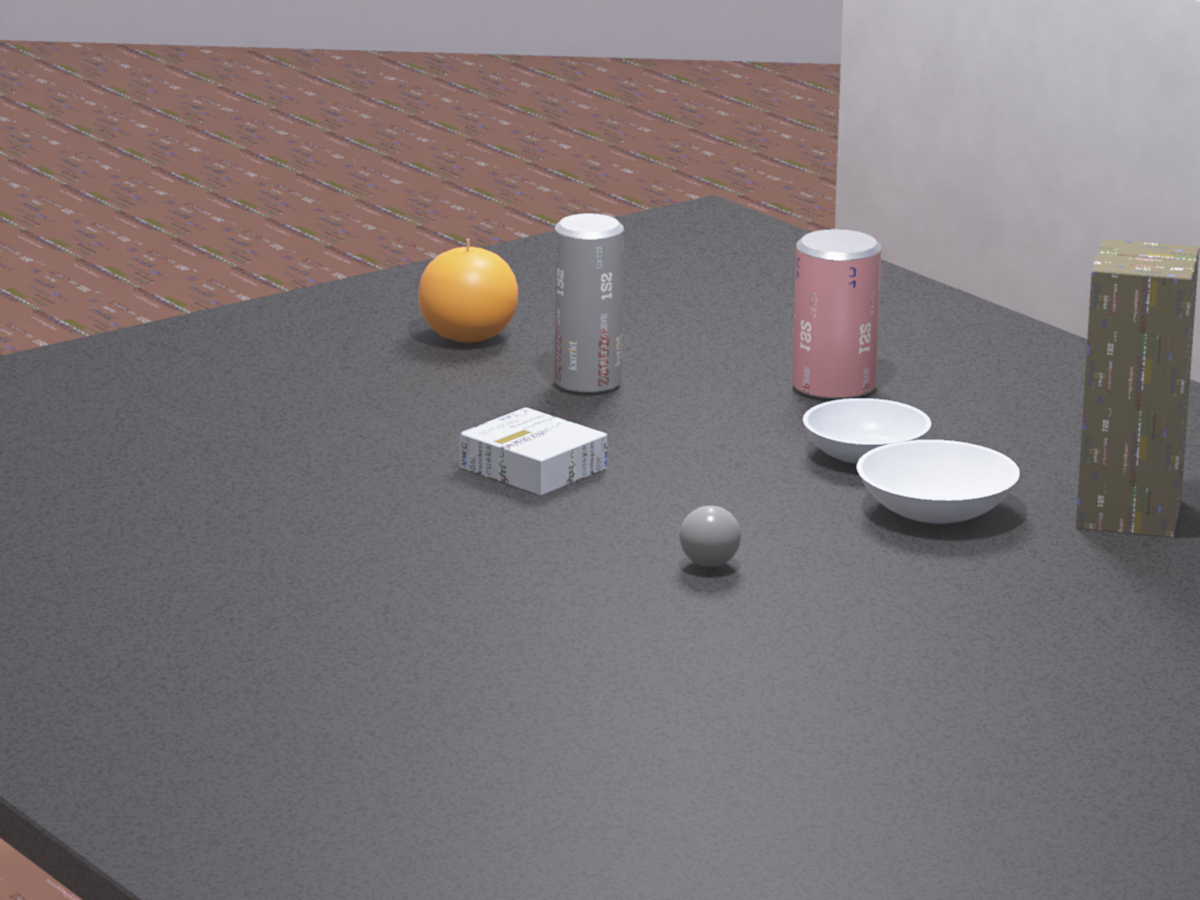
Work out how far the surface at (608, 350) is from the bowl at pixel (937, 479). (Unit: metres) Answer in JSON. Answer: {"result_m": 0.31}
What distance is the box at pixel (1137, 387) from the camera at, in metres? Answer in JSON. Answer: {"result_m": 2.66}
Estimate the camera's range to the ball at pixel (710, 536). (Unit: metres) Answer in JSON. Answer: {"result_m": 2.61}
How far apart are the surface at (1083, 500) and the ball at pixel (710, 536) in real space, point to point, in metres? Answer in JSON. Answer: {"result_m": 0.28}
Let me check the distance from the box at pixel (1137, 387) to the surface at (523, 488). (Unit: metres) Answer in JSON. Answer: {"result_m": 0.45}
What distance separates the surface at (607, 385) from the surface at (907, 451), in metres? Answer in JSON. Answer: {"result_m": 0.29}
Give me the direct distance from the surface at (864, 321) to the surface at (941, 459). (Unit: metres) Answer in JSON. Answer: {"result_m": 0.19}
